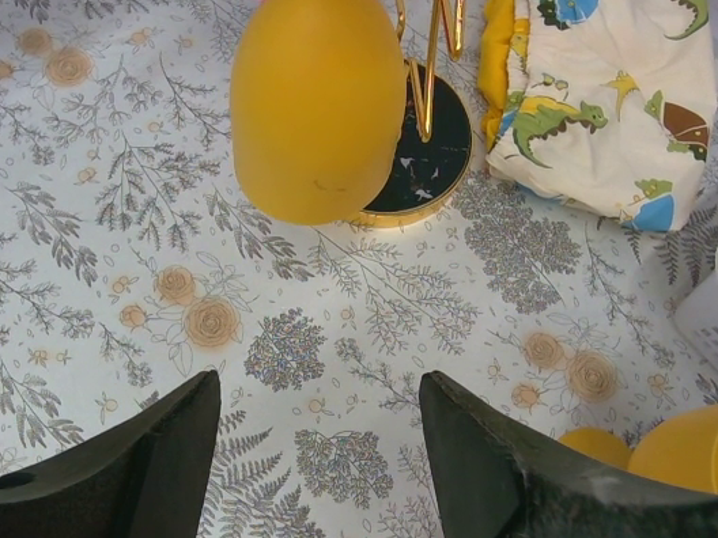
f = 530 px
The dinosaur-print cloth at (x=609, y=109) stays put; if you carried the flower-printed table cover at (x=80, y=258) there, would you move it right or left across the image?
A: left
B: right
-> B
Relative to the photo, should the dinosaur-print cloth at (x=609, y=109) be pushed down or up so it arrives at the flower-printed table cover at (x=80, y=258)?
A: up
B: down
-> B
